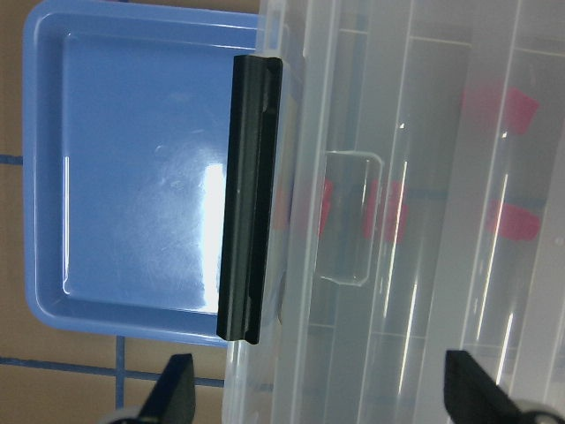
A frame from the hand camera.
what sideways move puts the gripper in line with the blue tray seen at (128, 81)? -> left by 6.8 inches
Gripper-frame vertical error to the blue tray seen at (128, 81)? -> up by 6.3 inches
